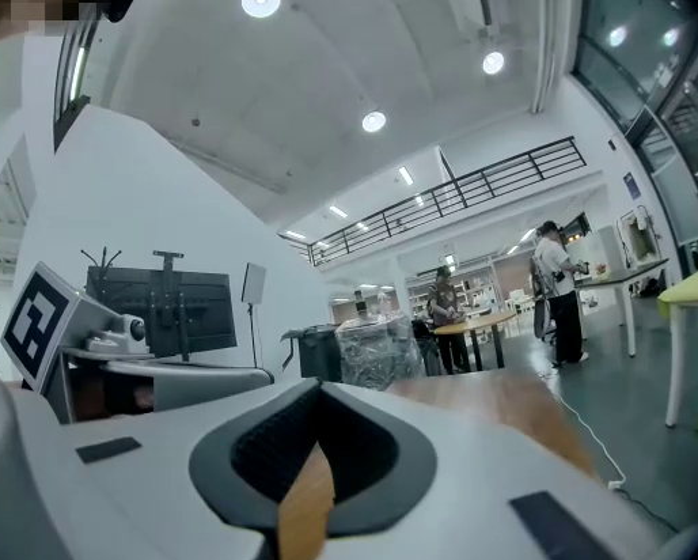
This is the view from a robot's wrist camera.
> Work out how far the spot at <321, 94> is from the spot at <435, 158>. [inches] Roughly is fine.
136 inches
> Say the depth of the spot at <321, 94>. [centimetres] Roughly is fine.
344 centimetres
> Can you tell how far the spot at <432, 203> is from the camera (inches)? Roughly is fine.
178 inches
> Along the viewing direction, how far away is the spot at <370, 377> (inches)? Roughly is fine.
55 inches
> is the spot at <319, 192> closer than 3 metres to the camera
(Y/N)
N
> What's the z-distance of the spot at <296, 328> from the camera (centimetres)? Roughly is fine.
263 centimetres
